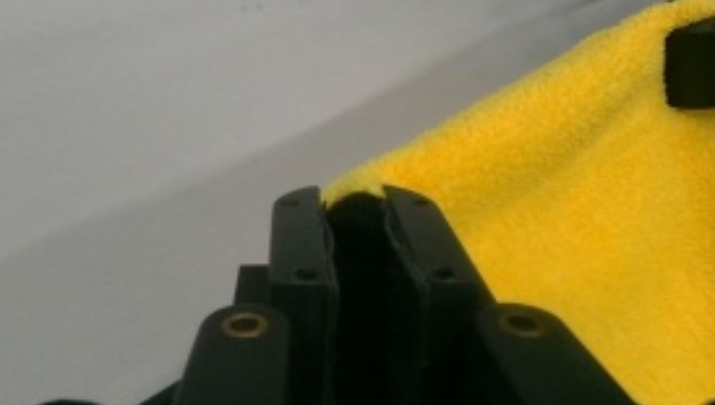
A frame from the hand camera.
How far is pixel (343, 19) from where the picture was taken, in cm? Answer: Depth: 20.1 cm.
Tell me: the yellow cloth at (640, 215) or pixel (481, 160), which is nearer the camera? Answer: Pixel (481, 160) is nearer the lens.
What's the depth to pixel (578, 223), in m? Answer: About 0.150 m.
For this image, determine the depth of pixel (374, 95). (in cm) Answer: 18.8 cm from the camera.
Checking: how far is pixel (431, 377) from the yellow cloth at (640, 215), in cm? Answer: Roughly 10.3 cm in a straight line.
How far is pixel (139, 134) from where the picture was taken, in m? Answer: 0.151 m or so.
